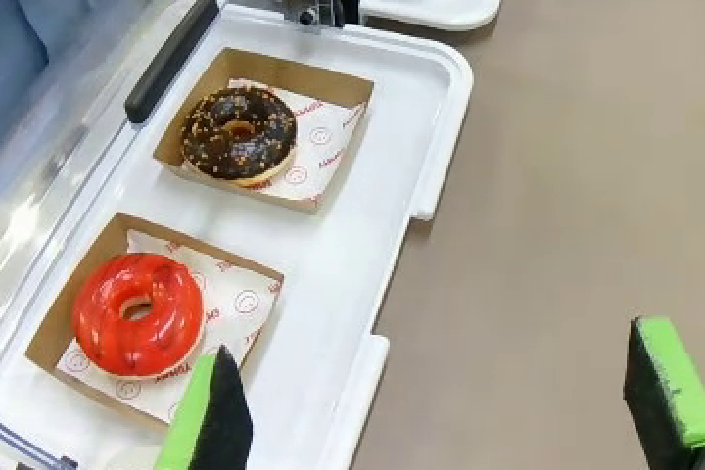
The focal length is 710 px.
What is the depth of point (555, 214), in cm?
53.7
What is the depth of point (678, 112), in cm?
60.3
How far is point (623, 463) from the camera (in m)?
0.415
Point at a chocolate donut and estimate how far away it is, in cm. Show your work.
Location: (239, 134)
Edges: (183, 136), (296, 136)
Apparent span = 296 - 183 = 113 px
Real span: about 9.0 cm
Depth = focal length * real span / apparent span = 710 * 9.0 / 113 = 56.5 cm
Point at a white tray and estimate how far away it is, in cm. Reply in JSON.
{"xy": [318, 359], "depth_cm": 45.6}
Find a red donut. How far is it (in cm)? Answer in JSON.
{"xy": [143, 343], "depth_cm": 43.0}
